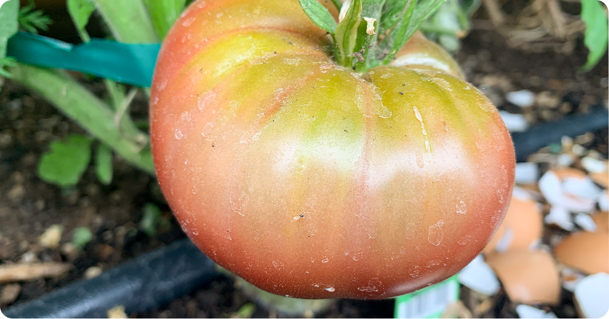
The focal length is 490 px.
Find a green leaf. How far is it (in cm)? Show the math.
Pixel: (66, 160)
Edge pixels: (44, 181), (90, 138)
Apparent span = √((90 − 44)² + (181 − 138)²) = 63 px
Physical span ≈ 2.4 cm
Depth = focal length × physical span ÷ apparent span = 490 × 2.4 ÷ 63 = 18.7 cm
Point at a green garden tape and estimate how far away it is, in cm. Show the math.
Pixel: (88, 57)
Edge pixels: (8, 45), (154, 65)
Apparent span = √((154 − 8)² + (65 − 45)²) = 147 px
Physical span ≈ 4.7 cm
Depth = focal length × physical span ÷ apparent span = 490 × 4.7 ÷ 147 = 15.7 cm
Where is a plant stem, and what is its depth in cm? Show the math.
Pixel: (86, 112)
Edge pixels: (18, 63), (154, 169)
Apparent span = √((154 − 18)² + (169 − 63)²) = 172 px
Physical span ≈ 6.1 cm
Depth = focal length × physical span ÷ apparent span = 490 × 6.1 ÷ 172 = 17.4 cm
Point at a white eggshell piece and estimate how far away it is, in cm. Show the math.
Pixel: (568, 192)
Edge pixels: (539, 182), (596, 201)
Apparent span = √((596 − 539)² + (201 − 182)²) = 60 px
Physical span ≈ 2.6 cm
Depth = focal length × physical span ÷ apparent span = 490 × 2.6 ÷ 60 = 21.2 cm
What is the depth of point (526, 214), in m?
0.193
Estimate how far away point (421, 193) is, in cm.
10.7
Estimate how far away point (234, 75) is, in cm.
11.3
